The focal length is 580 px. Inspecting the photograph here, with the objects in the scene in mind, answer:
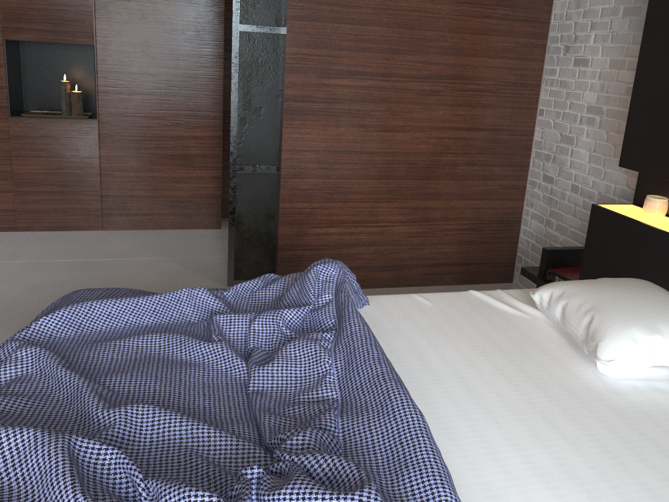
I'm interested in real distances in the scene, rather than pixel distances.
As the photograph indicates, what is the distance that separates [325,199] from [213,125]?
137 cm

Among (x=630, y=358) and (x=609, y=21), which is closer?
(x=630, y=358)

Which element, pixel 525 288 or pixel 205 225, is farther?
pixel 205 225

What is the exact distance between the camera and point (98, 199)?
13.5 feet

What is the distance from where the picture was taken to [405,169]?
10.7ft

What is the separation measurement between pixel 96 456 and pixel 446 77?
8.79 feet

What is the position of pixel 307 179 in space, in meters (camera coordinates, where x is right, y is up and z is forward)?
(-0.15, 0.39, 3.16)

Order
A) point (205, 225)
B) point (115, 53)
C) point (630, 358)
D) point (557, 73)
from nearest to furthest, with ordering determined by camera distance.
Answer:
point (630, 358)
point (557, 73)
point (115, 53)
point (205, 225)

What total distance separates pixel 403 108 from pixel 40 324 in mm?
2190

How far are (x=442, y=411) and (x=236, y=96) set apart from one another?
81.2 inches

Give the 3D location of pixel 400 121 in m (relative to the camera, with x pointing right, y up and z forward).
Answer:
(0.37, 0.72, 3.17)

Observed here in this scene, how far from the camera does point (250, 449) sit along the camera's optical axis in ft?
4.00

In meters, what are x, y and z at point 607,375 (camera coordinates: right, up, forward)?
(0.81, -0.37, 1.76)

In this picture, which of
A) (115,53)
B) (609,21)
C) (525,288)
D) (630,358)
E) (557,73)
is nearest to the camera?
(630,358)

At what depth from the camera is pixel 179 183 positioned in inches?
166

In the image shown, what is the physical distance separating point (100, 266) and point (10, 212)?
1.00m

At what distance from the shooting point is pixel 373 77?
10.0 feet

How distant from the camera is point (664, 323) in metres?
1.78

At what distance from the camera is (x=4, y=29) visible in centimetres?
361

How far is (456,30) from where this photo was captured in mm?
3078

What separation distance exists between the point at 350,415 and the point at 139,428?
1.46ft

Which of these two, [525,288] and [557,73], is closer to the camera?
[557,73]

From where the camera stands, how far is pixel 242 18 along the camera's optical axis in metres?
2.88
